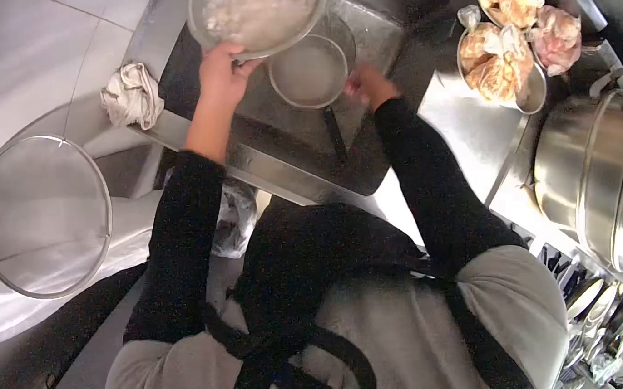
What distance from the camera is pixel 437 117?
1.750 feet

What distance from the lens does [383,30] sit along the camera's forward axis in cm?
75.4

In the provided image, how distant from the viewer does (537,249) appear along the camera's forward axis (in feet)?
2.40

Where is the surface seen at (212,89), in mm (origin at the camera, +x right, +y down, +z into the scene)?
(-145, -150, 370)

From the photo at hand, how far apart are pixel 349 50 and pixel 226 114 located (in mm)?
490

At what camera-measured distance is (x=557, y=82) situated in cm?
47.0

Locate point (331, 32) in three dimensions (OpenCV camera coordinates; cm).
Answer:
(5.5, -45.8, 69.7)

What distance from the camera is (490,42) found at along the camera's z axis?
1.153ft

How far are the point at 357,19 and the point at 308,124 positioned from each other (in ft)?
1.27

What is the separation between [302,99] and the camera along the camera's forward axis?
770 mm

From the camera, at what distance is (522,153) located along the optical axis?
542 millimetres

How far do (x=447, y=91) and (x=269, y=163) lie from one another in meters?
0.41

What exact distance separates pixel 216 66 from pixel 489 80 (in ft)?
1.48

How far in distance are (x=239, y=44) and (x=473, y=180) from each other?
56.7cm

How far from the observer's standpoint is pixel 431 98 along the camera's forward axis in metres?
0.52

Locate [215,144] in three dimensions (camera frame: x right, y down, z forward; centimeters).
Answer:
(-13.9, -7.0, 38.6)

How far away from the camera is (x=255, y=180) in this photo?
0.57 m
